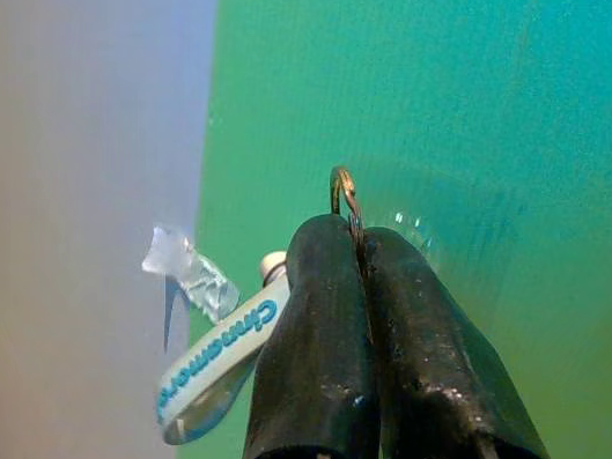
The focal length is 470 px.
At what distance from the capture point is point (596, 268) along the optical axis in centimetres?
10.0

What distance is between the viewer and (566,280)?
0.104 meters

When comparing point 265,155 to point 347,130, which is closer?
point 347,130

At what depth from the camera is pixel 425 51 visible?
4.72 inches

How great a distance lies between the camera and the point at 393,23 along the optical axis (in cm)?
12.6

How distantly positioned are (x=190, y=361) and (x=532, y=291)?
80 millimetres

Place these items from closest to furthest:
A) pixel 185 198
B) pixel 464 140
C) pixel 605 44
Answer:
1. pixel 605 44
2. pixel 464 140
3. pixel 185 198

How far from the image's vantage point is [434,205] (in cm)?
12.4

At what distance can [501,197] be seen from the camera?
11.2 cm

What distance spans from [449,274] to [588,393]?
4.1cm

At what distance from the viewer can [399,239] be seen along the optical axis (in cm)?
9.7

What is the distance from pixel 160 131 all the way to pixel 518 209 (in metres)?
0.176

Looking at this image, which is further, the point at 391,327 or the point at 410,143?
the point at 410,143

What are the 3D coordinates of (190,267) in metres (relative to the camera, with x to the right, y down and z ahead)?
(-0.053, 0.018, 0.217)

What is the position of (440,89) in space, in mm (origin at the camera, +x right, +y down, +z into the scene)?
(35, -36, 118)

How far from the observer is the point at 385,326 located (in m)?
0.067

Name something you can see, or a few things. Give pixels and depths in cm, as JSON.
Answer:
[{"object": "white blue-lettered tag", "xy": [212, 361], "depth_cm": 9.8}]

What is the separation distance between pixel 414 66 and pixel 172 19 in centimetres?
13.5
